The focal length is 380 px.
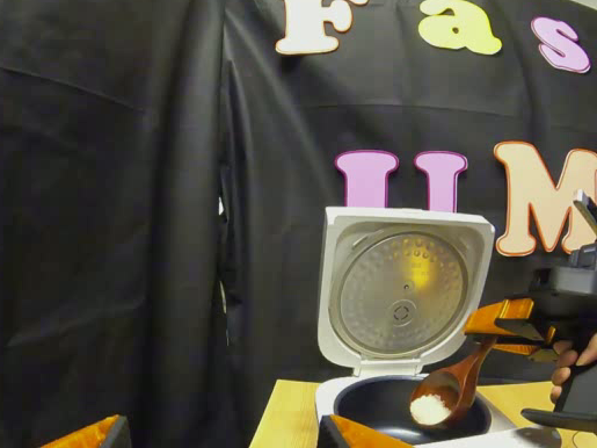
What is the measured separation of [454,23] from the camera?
806 mm

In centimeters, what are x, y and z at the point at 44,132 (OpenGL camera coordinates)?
(-30.0, 13.7, -36.3)

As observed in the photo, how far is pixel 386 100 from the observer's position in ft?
2.820

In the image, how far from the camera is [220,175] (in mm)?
852

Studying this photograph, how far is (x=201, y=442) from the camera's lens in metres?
0.768

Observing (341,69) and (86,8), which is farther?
(341,69)

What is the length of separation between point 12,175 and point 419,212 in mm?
478

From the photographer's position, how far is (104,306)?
0.490 metres

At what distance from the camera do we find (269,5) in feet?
3.070

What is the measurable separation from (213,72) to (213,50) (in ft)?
0.262

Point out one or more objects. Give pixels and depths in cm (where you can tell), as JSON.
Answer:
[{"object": "lid", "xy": [407, 288], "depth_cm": 46.6}, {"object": "spoon", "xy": [445, 399]}]

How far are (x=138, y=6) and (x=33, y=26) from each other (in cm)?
29.0

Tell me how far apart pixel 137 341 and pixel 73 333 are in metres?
0.155

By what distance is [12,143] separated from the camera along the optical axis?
1.035 ft

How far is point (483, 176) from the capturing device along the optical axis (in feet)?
2.609

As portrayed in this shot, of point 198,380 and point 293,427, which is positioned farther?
point 198,380

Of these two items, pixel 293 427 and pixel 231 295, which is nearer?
pixel 293 427

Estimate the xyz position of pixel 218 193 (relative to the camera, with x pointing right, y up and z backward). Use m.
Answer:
(-0.179, 0.081, -0.826)
